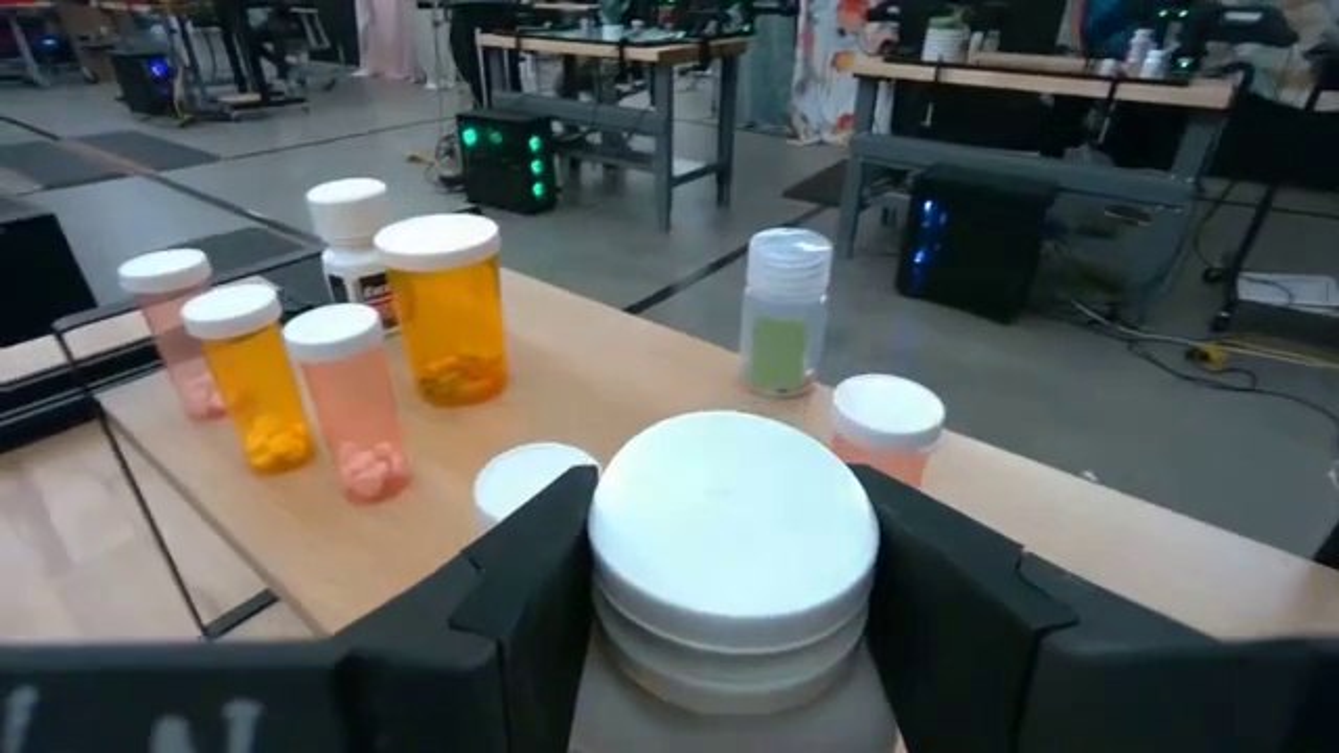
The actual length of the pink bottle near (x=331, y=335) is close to 65 mm.
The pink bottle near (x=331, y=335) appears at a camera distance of 201 mm.
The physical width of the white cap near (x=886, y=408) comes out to 27 mm.
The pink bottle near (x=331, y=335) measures 25 mm across.
